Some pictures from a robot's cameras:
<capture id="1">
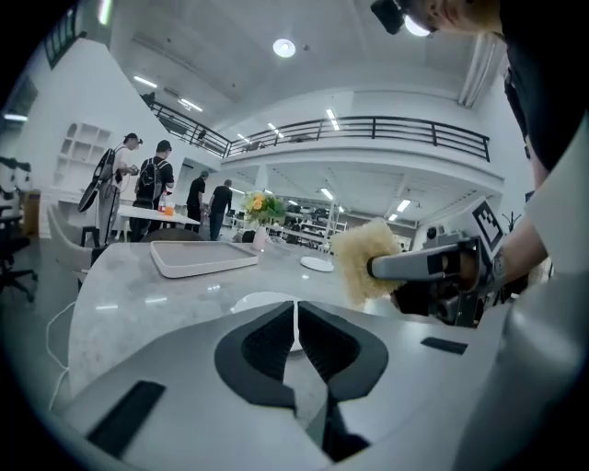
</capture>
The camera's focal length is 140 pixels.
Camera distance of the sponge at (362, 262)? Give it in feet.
0.5

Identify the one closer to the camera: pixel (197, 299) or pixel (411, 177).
pixel (197, 299)

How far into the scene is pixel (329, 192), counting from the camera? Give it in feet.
14.9

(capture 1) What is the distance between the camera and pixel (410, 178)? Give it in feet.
8.7

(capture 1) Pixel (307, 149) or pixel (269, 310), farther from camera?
pixel (307, 149)

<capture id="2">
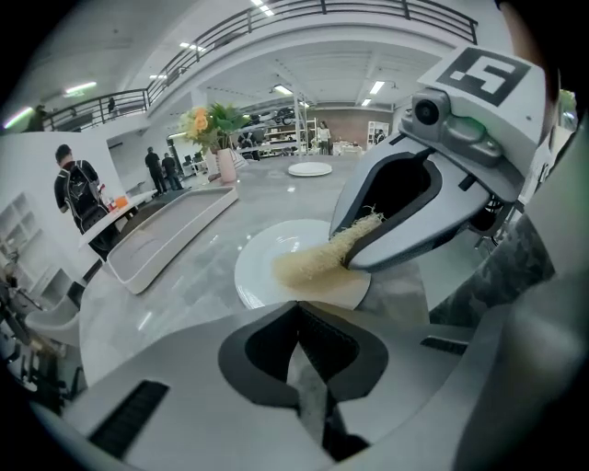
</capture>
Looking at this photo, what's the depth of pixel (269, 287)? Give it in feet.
0.4

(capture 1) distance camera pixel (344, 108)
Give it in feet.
8.8

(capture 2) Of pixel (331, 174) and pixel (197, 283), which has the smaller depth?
pixel (197, 283)

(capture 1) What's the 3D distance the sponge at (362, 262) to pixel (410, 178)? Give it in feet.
12.9

